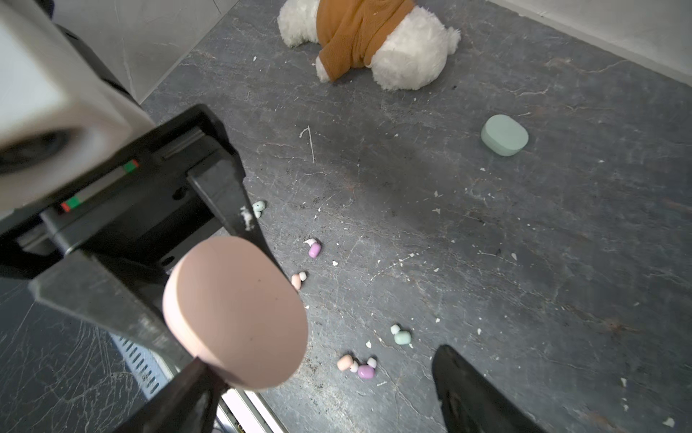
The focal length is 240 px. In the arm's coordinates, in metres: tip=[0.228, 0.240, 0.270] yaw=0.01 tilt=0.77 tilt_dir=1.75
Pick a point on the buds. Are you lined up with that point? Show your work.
Buds: at (365, 371)
Spot straight below the gripper: (359, 311)
Error right in the picture ≈ 0.005 m
Error up in the picture ≈ -0.067 m
Picture right, in the arm's axes = (cos(yaw), sin(yaw)) = (cos(0.01), sin(0.01)) = (1.000, 0.010)
Picture up, in the arm's axes = (-sin(yaw), cos(yaw)) = (-0.010, 1.000)
Move = error right × picture right + error up × picture up = 0.005 × (1.000, 0.010) + (-0.067) × (-0.010, 1.000) = (0.006, -0.067) m
Goal = tip + move = (0.228, 0.240) + (0.006, -0.067) = (0.234, 0.173) m
Distance to move = √(0.006² + (-0.067)²) = 0.067 m
Lined up (within 0.02 m)? 0.067 ≥ 0.02, so no
